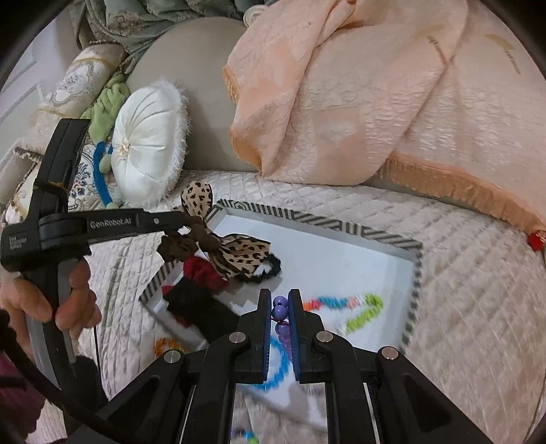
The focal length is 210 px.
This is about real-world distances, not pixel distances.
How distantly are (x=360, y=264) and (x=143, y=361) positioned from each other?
332 mm

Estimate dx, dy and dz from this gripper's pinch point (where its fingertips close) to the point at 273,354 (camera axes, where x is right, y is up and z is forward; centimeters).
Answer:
(-0.3, -8.4, 7.8)

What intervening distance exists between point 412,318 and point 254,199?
33.2 cm

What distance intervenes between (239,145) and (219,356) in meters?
0.41

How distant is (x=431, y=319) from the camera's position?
0.18 metres

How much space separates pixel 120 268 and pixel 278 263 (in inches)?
14.54

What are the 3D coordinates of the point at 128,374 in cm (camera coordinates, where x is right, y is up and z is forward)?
(-21.9, -19.7, 21.3)

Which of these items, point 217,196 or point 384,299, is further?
point 217,196

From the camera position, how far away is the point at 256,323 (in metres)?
0.09

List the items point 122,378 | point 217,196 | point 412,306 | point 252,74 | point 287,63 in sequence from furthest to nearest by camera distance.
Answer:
point 217,196
point 252,74
point 287,63
point 122,378
point 412,306

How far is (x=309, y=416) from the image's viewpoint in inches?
5.99

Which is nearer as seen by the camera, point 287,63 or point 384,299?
point 384,299

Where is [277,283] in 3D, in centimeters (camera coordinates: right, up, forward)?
(0.3, -5.2, 26.4)

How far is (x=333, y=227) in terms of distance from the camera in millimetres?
272

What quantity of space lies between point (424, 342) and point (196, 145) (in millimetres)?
661

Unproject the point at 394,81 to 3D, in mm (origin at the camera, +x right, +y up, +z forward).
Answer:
(164, 221, 189)

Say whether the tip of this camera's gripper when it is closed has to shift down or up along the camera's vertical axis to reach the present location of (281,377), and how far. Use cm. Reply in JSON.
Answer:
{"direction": "down", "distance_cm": 10.1}

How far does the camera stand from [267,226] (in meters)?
0.34

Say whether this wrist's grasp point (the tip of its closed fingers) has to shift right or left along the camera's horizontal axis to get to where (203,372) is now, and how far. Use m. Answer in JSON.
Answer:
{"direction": "left", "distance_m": 0.023}

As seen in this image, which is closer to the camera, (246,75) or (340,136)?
(340,136)

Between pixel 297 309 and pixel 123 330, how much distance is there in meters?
0.34

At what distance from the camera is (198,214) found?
235mm

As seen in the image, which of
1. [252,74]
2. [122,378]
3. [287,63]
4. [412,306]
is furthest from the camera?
[252,74]

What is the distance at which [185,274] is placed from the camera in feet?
0.92

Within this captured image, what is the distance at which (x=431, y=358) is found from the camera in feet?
0.50

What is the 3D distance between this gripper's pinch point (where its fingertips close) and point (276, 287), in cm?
13.3

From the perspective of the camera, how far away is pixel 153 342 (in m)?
0.25
